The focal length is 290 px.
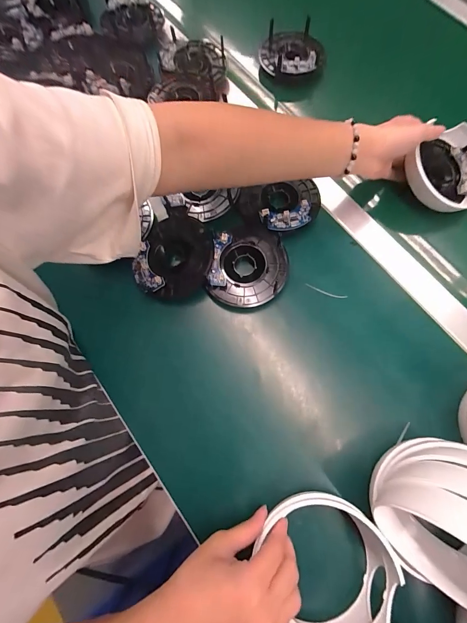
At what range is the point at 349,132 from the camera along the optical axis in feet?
0.964

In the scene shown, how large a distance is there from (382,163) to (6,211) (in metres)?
0.362

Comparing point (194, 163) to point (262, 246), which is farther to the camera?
point (262, 246)

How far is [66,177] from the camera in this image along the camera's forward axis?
203 millimetres

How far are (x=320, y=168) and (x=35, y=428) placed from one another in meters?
0.339

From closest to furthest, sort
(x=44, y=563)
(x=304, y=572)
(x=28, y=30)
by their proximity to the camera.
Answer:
(x=44, y=563), (x=304, y=572), (x=28, y=30)

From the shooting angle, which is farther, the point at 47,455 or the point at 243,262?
the point at 243,262

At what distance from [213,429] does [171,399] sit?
0.198 feet

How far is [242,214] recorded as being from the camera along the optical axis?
367mm

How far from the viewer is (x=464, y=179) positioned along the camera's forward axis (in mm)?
373

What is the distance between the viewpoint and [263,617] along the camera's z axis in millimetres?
194

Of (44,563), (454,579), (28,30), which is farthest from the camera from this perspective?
(28,30)

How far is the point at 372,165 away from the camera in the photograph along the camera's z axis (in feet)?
1.072

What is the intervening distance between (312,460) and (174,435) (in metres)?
0.155

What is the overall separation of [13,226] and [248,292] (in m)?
0.213

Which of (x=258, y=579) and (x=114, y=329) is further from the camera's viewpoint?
(x=114, y=329)

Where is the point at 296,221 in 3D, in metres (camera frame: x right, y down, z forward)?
(0.079, -0.108, 0.352)

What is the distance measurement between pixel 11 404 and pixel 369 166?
1.286ft

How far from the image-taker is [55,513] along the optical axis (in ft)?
0.641

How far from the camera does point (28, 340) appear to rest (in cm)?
21.5

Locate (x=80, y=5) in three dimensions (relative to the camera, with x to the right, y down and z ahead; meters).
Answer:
(-0.246, -0.503, 0.518)

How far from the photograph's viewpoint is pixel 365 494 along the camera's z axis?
277 millimetres

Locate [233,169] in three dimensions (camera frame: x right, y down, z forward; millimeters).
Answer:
(3, -129, 272)
